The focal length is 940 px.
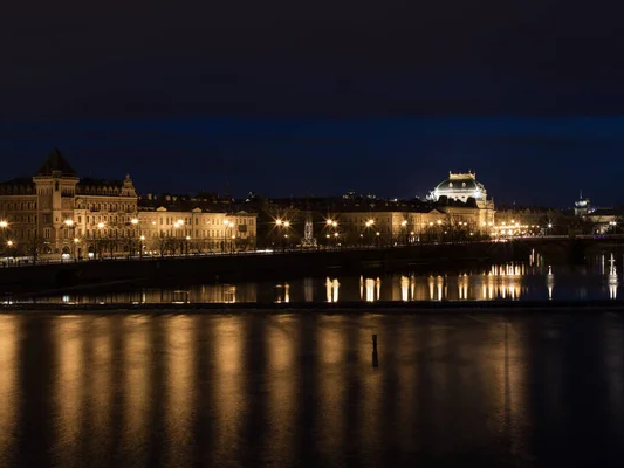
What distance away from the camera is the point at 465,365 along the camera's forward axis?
1023 inches

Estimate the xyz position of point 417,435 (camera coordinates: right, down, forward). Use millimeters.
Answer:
(2080, 3987, 18619)

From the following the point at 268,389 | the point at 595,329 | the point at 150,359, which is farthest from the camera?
the point at 595,329

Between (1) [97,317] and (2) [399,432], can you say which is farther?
(1) [97,317]

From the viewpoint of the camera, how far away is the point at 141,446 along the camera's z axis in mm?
17861

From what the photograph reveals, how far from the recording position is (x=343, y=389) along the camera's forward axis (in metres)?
22.8

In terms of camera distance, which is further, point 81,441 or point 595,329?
point 595,329

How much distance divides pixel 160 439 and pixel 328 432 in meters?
3.30

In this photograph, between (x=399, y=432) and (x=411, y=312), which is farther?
(x=411, y=312)

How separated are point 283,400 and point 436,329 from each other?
12.8 meters

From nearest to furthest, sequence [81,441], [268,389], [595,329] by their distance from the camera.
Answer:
[81,441] → [268,389] → [595,329]

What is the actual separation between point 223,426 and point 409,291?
50.1 meters

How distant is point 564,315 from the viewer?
3729 centimetres

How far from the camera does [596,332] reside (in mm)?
32480

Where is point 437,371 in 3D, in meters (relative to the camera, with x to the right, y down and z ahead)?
(3.35, 3.68, 25.20)

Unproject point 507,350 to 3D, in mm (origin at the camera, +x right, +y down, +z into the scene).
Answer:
(5923, 3530, 28588)

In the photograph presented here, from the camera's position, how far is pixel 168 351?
28497 mm

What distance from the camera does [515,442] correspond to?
1813 centimetres

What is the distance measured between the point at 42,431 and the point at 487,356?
44.3ft

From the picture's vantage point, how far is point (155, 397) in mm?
21953

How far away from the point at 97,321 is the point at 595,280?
5126 cm

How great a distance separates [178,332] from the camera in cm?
3276

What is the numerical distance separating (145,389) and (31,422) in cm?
374
